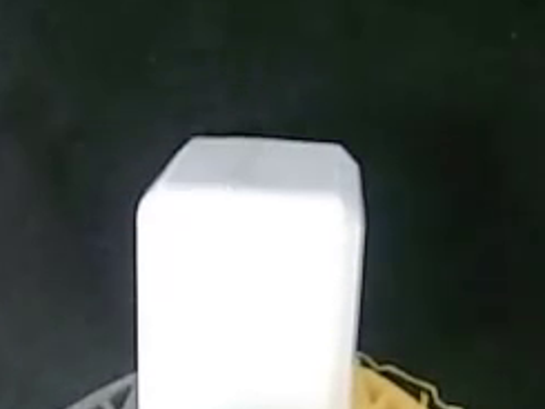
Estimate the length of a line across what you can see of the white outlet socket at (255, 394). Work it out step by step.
Physical size ≈ 2.2 cm
Edge pixels: (139, 394), (352, 394)
Size in the image = 352 - 139 = 213 px
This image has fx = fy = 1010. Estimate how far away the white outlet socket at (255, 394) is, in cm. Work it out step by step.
Distance from the camera = focal length × physical size / size in the image = 1010 × 2.2 / 213 = 10.4 cm
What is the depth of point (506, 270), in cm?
12.3
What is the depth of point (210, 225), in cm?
9.3
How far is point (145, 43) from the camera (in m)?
0.11
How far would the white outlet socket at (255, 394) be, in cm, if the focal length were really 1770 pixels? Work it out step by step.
Distance from the camera = focal length × physical size / size in the image = 1770 × 2.2 / 213 = 18.3 cm
